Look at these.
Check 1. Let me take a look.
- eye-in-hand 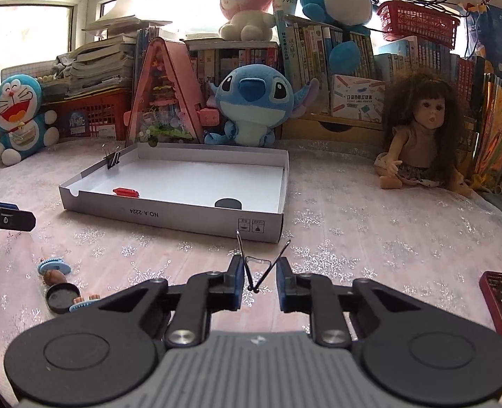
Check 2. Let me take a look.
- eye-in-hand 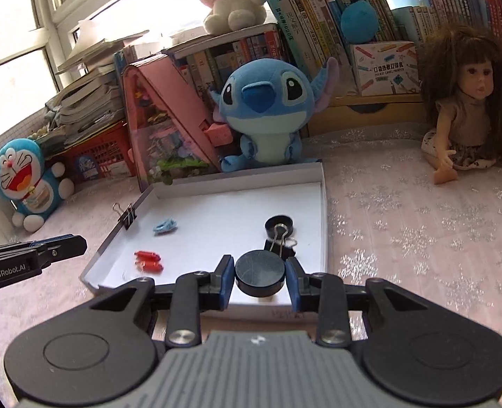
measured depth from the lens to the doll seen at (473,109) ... 0.269 m.
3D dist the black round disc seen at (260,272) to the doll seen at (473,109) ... 0.398 m.
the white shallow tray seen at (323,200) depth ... 0.310 m.
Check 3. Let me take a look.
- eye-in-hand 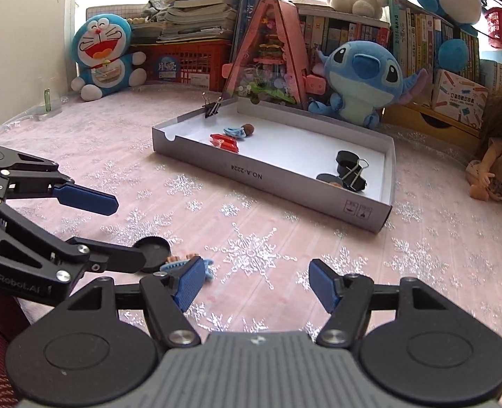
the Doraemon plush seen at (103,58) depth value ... 0.539 m.
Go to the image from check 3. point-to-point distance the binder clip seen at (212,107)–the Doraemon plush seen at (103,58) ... 0.418 m.
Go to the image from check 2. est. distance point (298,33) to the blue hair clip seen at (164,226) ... 0.426 m.
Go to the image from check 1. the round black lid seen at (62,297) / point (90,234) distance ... 0.102 m.
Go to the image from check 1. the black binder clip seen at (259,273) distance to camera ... 0.231 m.
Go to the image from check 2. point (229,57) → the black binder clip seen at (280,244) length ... 0.387 m.
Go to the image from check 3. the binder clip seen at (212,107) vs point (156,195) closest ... Point (156,195).
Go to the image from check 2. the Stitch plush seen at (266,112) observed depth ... 0.355 m.
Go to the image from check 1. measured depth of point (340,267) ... 0.238 m.
